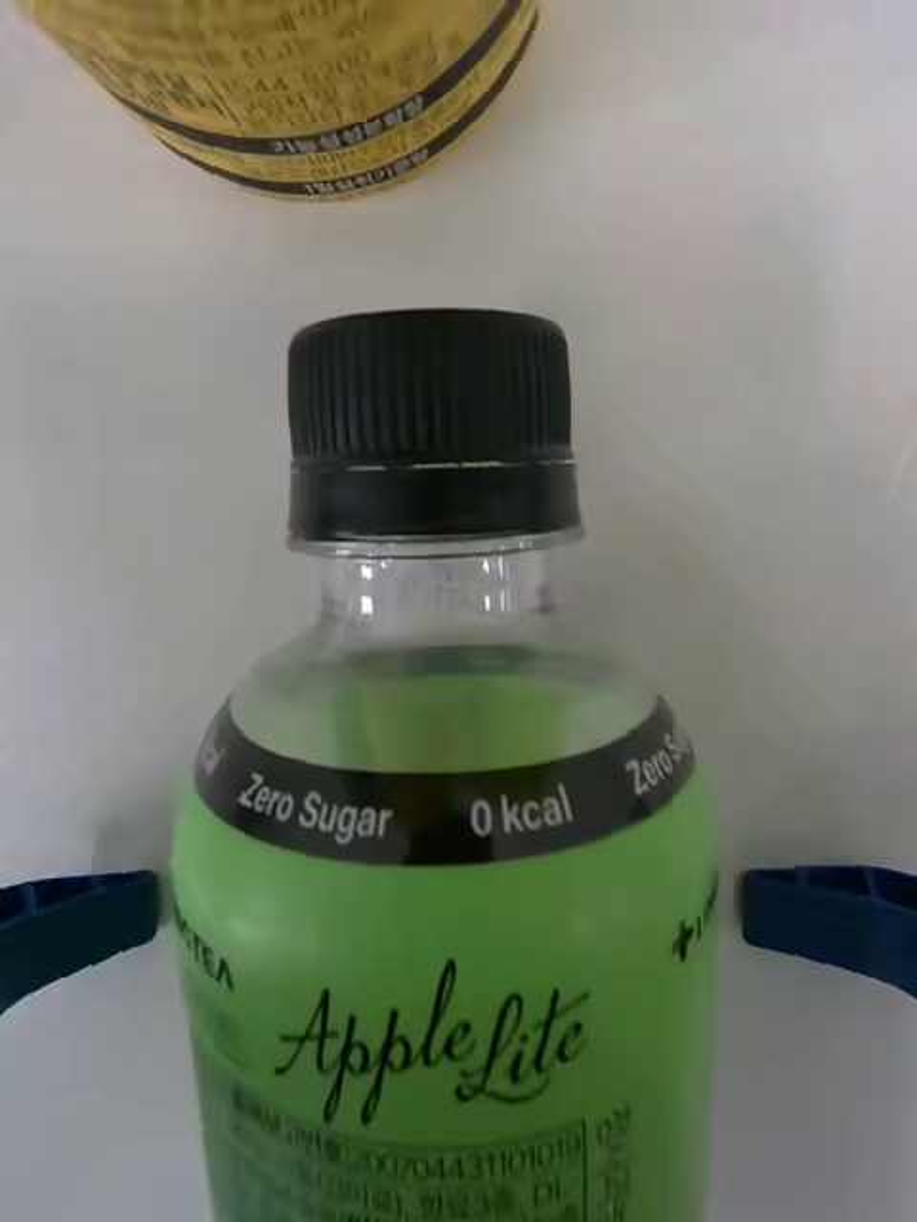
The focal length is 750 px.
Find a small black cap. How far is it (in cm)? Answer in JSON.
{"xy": [405, 422], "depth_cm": 6.8}
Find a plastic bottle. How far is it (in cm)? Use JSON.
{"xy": [438, 892], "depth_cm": 6.1}
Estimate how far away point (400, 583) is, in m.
0.073
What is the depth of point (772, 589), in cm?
11.5
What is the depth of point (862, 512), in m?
0.113
